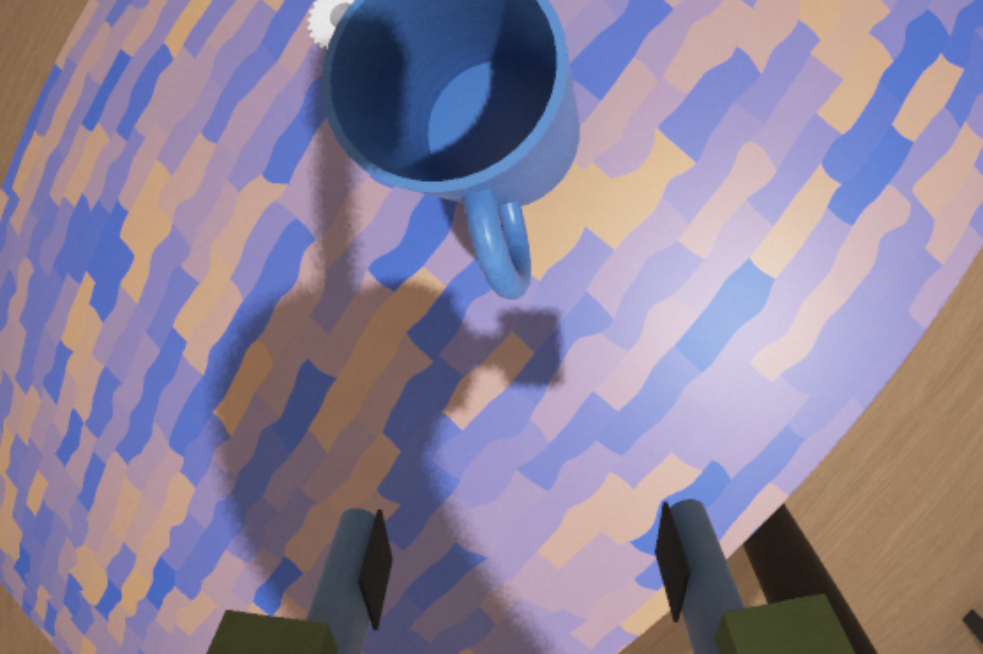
Input: In which direction and by how much should the end effector translate sideways to align with the mug (cm)? No need to be exact. Positive means right.
Output: -3
Input: Measure the gap from the fingertips to pixel column 127, row 589. In cm, please. No need to be exact.
Output: 41
Input: Describe the move, relative to the hand, that would put the fingertips at pixel column 798, row 113. In cm, please. No need to be exact. Positive means right and down and forward.
Output: 13, -9, 16
Input: What forward distance along the tool axis separates the fingertips from the mug (cm)? No need to be exact.
Output: 18
